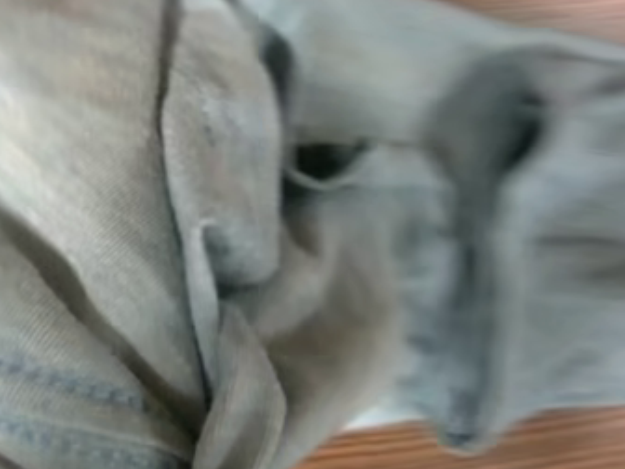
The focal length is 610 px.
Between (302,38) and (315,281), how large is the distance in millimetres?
89

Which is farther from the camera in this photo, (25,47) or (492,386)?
(492,386)

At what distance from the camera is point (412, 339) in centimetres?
27.2

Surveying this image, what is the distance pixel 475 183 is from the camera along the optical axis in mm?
253

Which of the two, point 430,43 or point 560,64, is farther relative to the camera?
point 560,64

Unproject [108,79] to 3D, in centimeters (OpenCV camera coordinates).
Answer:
(-6.2, -4.7, 17.7)

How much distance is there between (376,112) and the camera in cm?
22.5

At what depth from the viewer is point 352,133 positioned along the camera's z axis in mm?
225

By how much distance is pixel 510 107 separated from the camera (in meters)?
0.244

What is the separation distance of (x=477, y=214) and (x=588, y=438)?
169mm

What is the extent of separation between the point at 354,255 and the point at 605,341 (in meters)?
0.143

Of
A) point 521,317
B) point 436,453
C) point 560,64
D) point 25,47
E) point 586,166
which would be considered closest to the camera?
point 25,47

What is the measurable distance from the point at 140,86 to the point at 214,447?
13.0 cm

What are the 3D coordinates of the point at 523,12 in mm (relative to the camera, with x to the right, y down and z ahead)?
(76, -82, 242)

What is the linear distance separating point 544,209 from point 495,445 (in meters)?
0.135

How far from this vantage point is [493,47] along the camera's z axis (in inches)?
9.16

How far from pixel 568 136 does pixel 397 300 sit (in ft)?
0.298

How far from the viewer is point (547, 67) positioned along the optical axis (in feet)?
0.799

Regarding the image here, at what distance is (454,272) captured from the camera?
26.8 cm

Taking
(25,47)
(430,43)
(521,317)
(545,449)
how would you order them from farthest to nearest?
(545,449) > (521,317) > (430,43) > (25,47)

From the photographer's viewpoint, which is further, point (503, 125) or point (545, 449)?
point (545, 449)

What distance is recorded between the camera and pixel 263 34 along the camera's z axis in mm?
196

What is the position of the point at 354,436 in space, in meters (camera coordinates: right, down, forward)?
(0.019, 0.098, 0.301)
